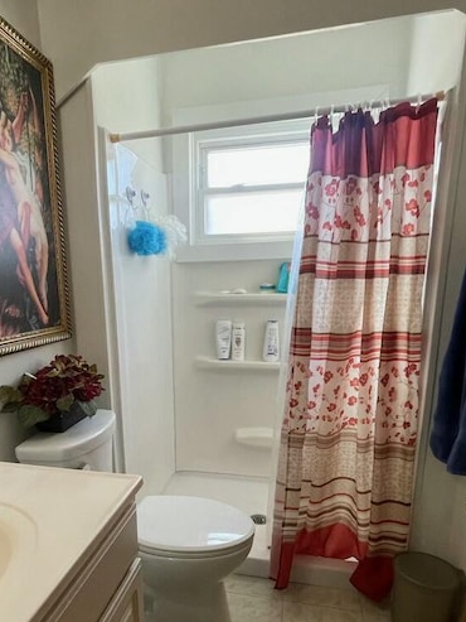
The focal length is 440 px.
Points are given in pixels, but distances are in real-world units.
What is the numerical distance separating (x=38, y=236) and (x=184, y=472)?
1.76m

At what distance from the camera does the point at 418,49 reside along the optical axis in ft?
7.21

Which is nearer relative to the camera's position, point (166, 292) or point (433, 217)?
point (433, 217)

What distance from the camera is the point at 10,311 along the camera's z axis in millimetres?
1288

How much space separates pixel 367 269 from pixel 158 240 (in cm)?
88

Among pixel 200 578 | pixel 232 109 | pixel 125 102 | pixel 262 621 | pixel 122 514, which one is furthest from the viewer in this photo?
pixel 232 109

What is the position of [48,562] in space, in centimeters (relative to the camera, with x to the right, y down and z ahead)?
(-32, 43, 66)

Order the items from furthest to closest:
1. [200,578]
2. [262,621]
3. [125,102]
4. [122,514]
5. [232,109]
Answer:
1. [232,109]
2. [125,102]
3. [262,621]
4. [200,578]
5. [122,514]

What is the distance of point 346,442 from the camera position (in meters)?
1.83

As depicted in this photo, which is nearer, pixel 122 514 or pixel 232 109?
pixel 122 514

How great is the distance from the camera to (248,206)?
2.57 metres

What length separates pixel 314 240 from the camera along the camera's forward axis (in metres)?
1.80

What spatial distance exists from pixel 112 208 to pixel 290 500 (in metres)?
1.39

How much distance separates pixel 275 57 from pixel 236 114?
0.30 metres

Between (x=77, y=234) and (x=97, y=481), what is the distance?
3.28ft

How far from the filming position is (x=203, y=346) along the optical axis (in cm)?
259

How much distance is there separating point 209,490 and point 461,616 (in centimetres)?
137

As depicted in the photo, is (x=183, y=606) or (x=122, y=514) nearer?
(x=122, y=514)

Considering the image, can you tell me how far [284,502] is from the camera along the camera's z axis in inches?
71.0

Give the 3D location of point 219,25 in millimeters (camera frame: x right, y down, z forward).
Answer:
(-60, -855, 1573)

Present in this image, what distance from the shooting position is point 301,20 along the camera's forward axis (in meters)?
1.55

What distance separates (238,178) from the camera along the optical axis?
8.44 ft

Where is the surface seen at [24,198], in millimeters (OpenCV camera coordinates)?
(-667, -343, 1413)
